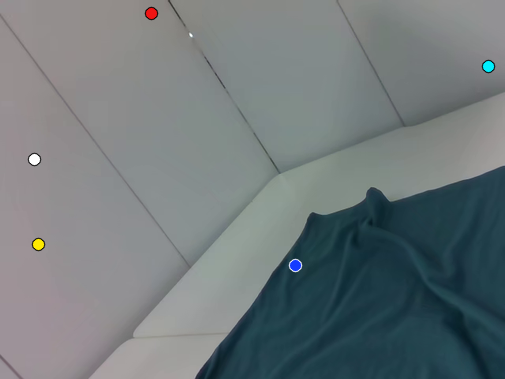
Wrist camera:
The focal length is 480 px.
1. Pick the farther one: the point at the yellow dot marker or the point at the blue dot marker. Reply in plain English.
the point at the yellow dot marker
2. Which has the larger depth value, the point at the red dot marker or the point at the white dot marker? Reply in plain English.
It would be the point at the red dot marker.
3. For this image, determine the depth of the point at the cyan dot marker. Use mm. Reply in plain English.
873 mm from the camera.
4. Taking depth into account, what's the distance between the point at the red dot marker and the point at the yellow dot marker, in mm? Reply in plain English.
Approximately 574 mm.
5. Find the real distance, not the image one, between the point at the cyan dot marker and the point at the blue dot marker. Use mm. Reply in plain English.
I'd say 509 mm.
